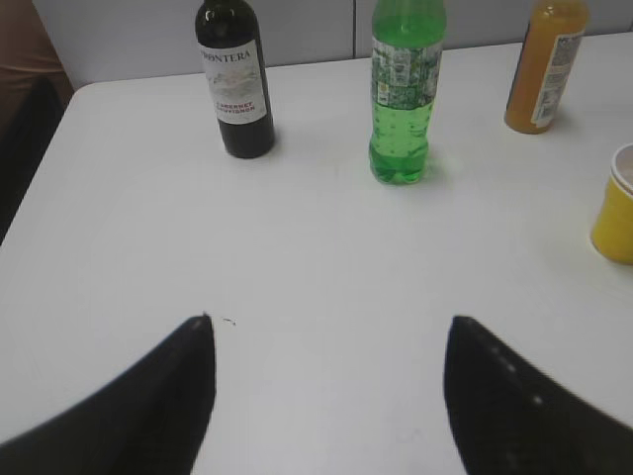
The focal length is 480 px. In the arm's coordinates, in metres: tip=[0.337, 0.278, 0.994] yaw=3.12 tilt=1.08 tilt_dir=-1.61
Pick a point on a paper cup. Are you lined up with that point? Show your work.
Paper cup: pixel (611, 235)
Spot straight below the gripper: below the picture
Error right in the picture ≈ 0.245 m
Error up in the picture ≈ 0.206 m
Picture right, in the arm's axes = (cos(yaw), sin(yaw)) = (cos(3.12), sin(3.12)) = (-1.000, 0.022)
Picture up, in the arm's axes = (-sin(yaw), cos(yaw)) = (-0.022, -1.000)
Move = error right · picture right + error up · picture up = 0.245 · (-1.000, 0.022) + 0.206 · (-0.022, -1.000) = (-0.250, -0.201) m
Goal = tip + move = (0.337, 0.278) + (-0.250, -0.201) = (0.087, 0.077) m
Distance to move = √((-0.250)² + (-0.201)²) = 0.321 m
Lined up (within 0.02 m)? 0.321 ≥ 0.02, so no
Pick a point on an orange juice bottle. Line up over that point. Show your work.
Orange juice bottle: pixel (559, 20)
Spot straight below the gripper: below the picture
Error right in the picture ≈ 0.212 m
Error up in the picture ≈ 0.372 m
Picture right, in the arm's axes = (cos(yaw), sin(yaw)) = (cos(3.12), sin(3.12)) = (-1.000, 0.022)
Picture up, in the arm's axes = (-sin(yaw), cos(yaw)) = (-0.022, -1.000)
Move = error right · picture right + error up · picture up = 0.212 · (-1.000, 0.022) + 0.372 · (-0.022, -1.000) = (-0.220, -0.367) m
Goal = tip + move = (0.337, 0.278) + (-0.220, -0.367) = (0.117, -0.089) m
Distance to move = √((-0.220)² + (-0.367)²) = 0.428 m
Already lined up (within 0.02 m)? 0.428 ≥ 0.02, so no
